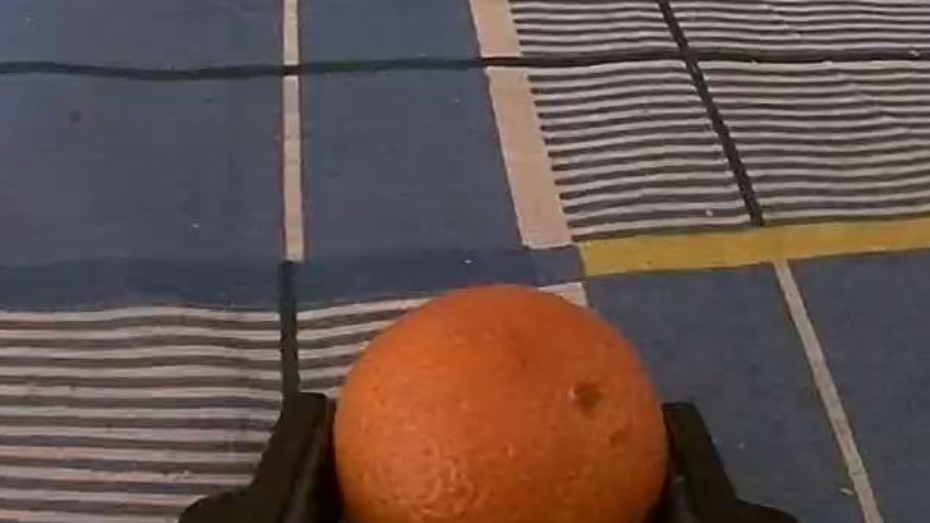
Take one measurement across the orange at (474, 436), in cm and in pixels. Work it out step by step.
Actual span ≈ 3.6 cm
Edges: (349, 374), (643, 521)
Span in the image = √((643 − 349)² + (521 − 374)²) = 329 px
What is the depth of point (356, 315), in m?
0.136
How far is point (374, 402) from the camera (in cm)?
9.8
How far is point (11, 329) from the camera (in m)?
0.127
